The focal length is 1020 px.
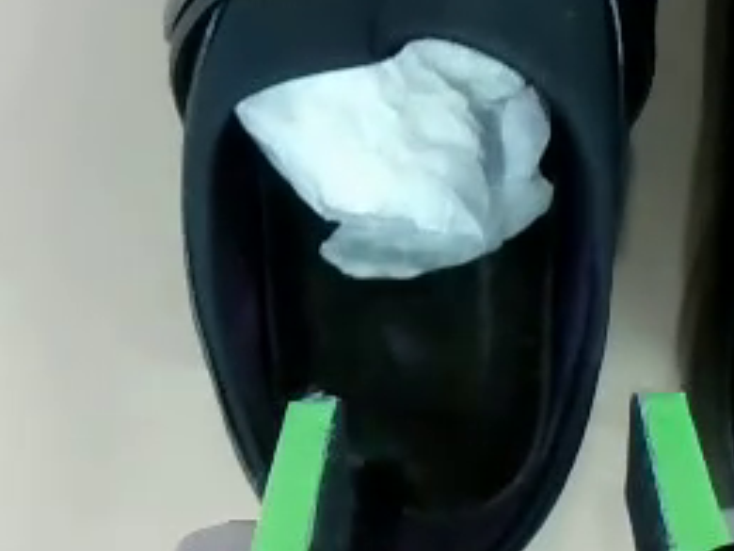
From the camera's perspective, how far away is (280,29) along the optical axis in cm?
14.2

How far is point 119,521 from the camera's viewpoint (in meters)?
0.296

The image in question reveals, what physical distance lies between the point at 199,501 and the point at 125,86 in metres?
0.120

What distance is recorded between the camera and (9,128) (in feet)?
0.814

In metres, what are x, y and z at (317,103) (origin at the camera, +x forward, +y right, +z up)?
(0.166, -0.008, 0.028)

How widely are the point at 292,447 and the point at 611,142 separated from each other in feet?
0.200

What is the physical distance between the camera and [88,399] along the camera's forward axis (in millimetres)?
278

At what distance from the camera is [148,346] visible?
0.268 m

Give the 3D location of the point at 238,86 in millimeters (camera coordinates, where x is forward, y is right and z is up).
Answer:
(147, -19, 27)

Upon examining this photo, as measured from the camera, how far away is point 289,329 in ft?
0.644

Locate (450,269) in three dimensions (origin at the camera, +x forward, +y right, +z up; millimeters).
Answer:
(193, 16, 1)

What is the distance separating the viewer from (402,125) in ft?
0.560

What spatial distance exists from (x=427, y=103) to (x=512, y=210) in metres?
0.028

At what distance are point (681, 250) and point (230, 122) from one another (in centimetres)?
12.9

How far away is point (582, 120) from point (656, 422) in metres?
0.042

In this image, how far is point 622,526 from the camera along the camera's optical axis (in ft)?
0.895

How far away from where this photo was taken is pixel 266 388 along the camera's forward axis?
182mm
